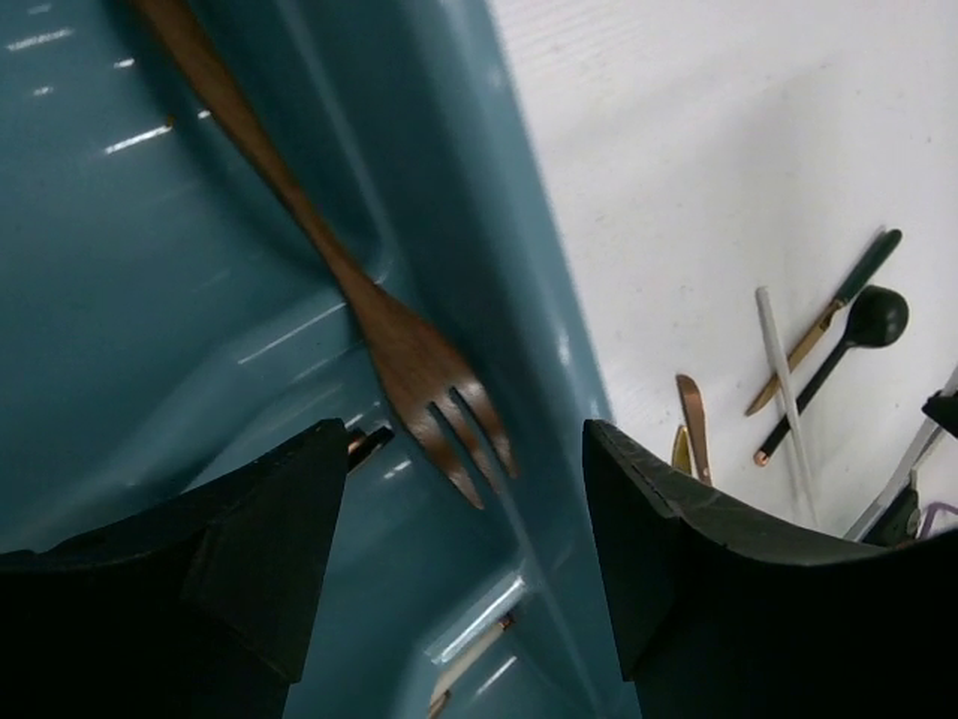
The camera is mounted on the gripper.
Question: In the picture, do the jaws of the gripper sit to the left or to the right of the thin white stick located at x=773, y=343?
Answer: left

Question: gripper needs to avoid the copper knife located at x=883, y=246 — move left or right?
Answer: left

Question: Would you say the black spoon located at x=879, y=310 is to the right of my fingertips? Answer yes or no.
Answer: yes

